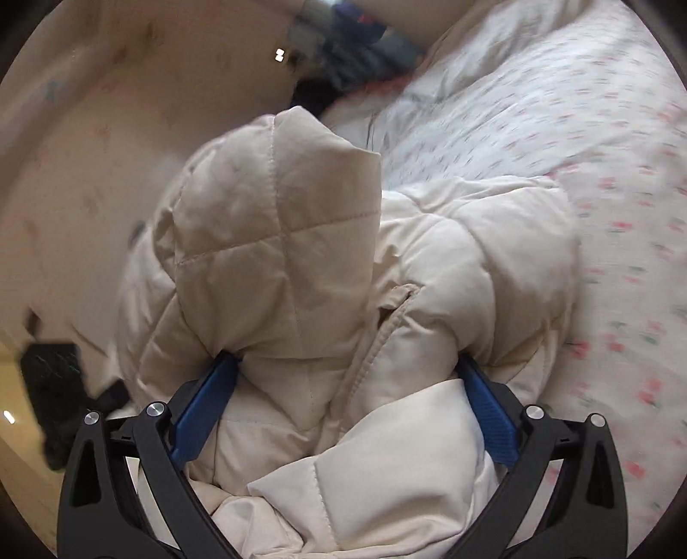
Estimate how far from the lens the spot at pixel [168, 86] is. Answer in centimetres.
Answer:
It's about 80.4 cm away.
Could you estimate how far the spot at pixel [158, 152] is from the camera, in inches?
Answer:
About 31.1 in from the camera.
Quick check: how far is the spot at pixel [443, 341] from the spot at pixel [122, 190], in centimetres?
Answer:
Looks like 112.2 cm.
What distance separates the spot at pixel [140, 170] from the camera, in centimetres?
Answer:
About 74.6 cm.
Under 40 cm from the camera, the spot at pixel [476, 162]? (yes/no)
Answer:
Yes
